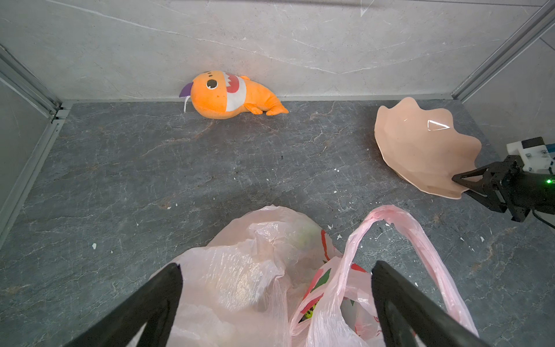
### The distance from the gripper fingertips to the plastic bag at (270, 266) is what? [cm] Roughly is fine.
16 centimetres

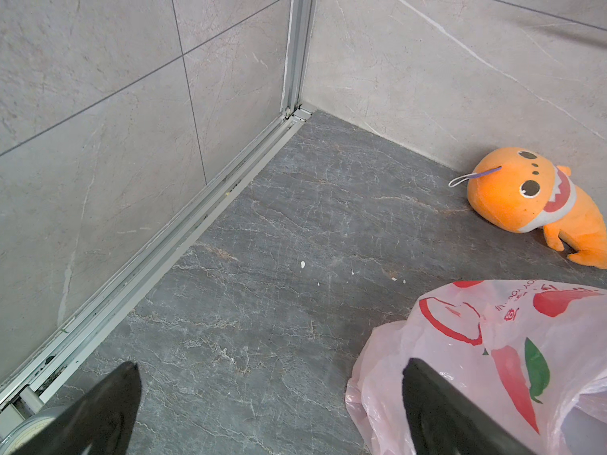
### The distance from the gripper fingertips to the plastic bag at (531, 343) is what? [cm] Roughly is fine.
21 centimetres

